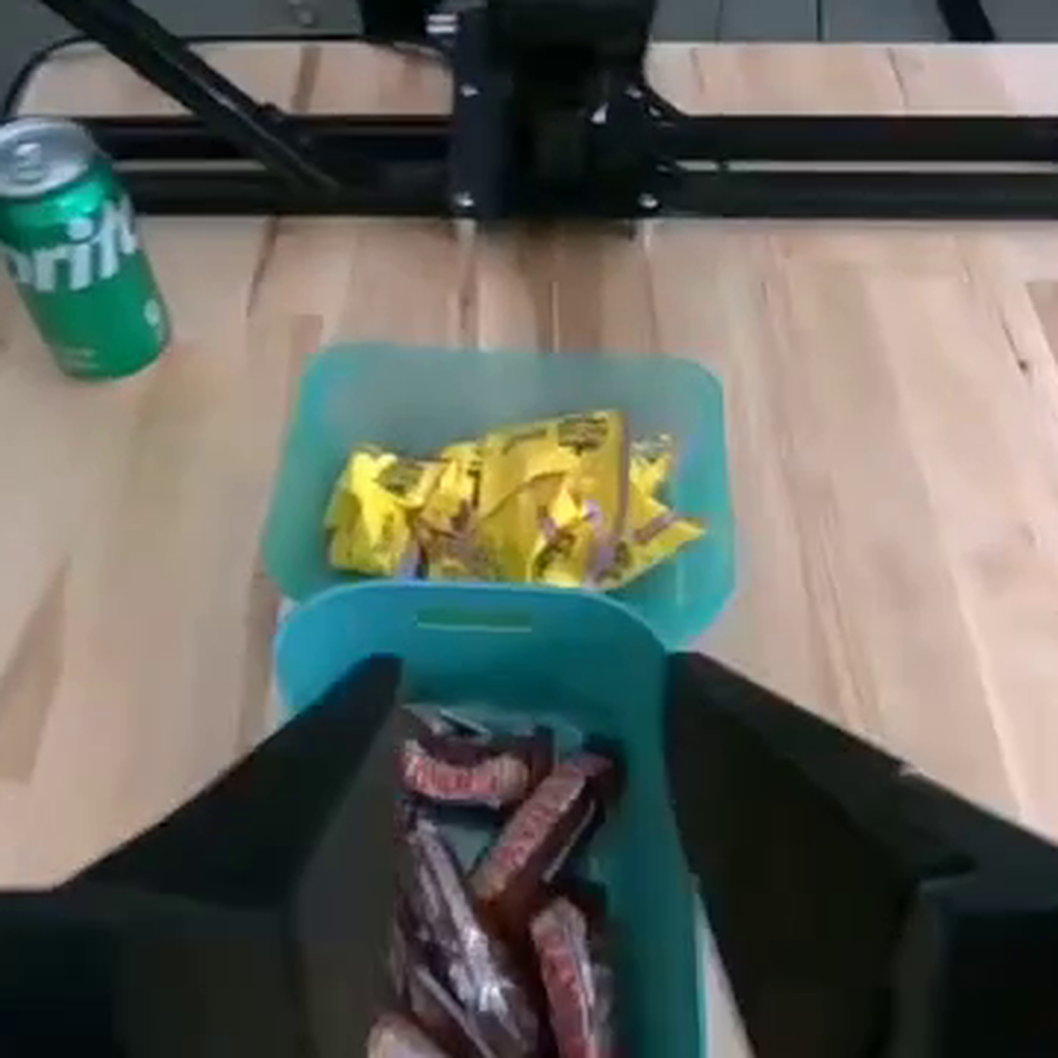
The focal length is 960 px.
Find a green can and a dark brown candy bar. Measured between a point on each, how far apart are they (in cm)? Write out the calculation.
Green can: at (51, 207), depth ≈ 41.6 cm
Dark brown candy bar: at (568, 936), depth ≈ 34.0 cm
Difference in the image plane ≈ 36.1 cm
Depth difference = 41.6 − 34.0 = 7.6 cm
Total distance = √(difference in the image plane² + depth difference²) = √(36.1² + 7.6²) = 36.9 cm
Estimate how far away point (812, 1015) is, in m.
0.07
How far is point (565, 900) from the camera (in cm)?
34.9
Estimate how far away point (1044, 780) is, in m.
0.39
